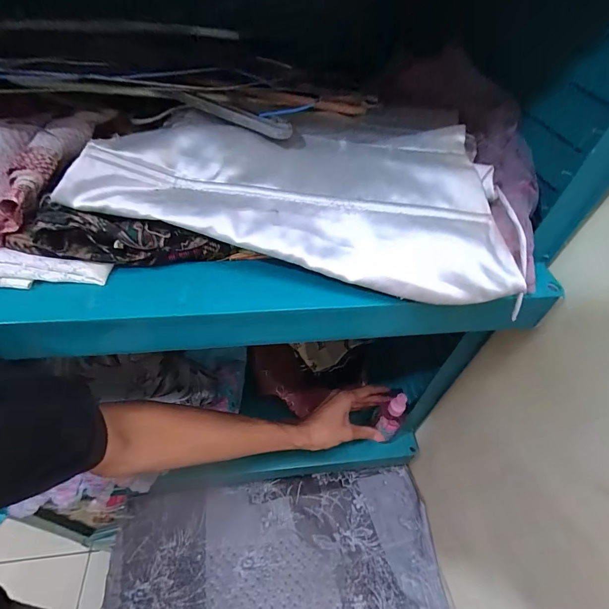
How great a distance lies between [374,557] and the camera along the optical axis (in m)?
0.551

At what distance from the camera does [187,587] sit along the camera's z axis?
515 millimetres

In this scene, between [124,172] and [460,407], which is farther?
[460,407]

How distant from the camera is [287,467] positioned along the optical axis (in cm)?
56.6

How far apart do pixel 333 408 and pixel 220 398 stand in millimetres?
188

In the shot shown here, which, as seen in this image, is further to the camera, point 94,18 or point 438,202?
point 94,18

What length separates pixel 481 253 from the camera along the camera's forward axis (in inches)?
10.16

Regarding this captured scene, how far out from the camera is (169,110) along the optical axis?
34.4cm

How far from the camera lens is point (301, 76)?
369 millimetres

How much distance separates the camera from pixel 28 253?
252mm

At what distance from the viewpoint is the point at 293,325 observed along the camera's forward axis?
27.5 centimetres

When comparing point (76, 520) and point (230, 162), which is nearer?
point (230, 162)

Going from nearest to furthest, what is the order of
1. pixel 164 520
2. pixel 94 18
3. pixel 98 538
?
pixel 94 18 < pixel 164 520 < pixel 98 538

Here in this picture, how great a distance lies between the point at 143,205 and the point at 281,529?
55.0 cm

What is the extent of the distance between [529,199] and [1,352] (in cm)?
42.2

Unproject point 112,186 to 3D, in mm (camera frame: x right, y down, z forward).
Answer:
(-139, -85, 252)

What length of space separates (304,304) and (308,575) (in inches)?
19.67

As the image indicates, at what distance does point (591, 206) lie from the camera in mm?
267

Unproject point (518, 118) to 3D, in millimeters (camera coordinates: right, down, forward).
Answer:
(189, -164, 307)

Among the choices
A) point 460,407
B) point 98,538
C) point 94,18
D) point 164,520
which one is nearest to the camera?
point 94,18

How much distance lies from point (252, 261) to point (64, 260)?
0.137 metres

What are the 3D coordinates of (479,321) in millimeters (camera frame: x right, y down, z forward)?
(149, 15, 296)

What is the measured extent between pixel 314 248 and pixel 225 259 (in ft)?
0.259
